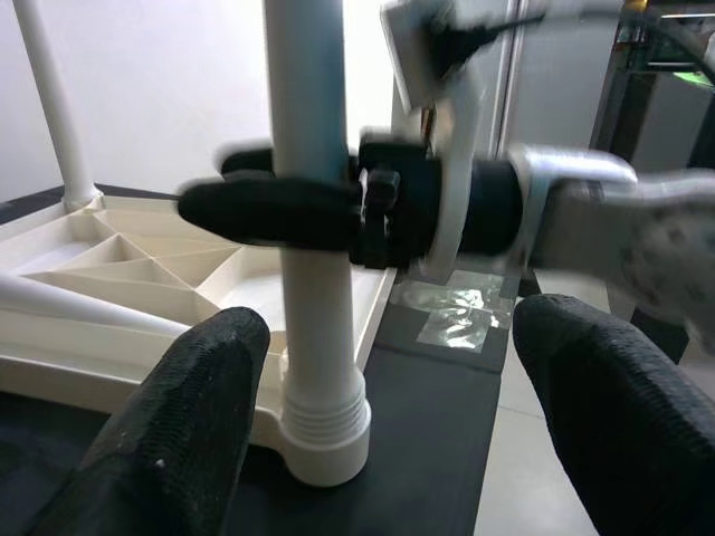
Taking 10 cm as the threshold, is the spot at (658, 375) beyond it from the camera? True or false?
False
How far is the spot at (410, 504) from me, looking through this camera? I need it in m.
0.274 m
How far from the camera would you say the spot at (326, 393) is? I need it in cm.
26.0 cm
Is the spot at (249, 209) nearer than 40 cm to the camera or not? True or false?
True
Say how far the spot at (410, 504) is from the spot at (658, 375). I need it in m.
0.244 m
